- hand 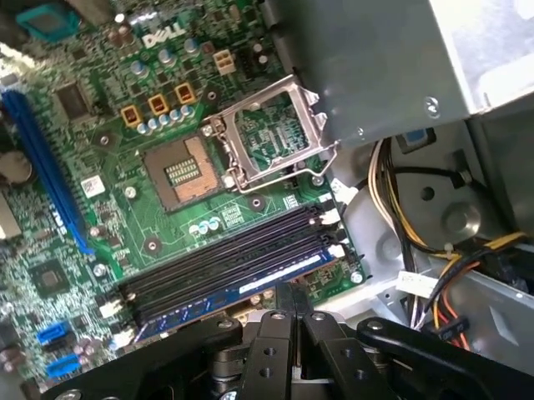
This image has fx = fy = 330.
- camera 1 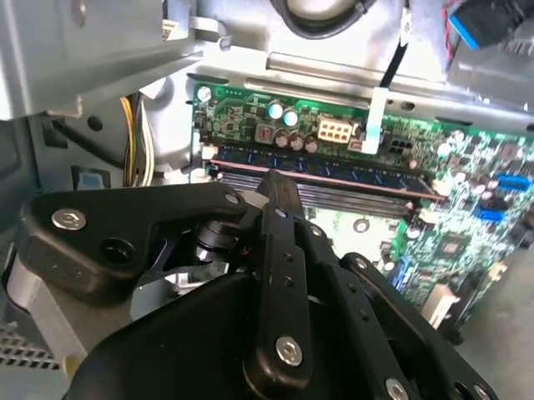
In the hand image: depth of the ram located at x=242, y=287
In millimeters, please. Approximately 204 millimetres.
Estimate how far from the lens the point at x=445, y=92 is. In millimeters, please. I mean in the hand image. Approximately 82 millimetres.
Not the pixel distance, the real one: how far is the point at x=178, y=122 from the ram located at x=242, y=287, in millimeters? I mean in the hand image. Approximately 113 millimetres.
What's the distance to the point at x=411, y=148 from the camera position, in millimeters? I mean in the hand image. Approximately 228 millimetres.
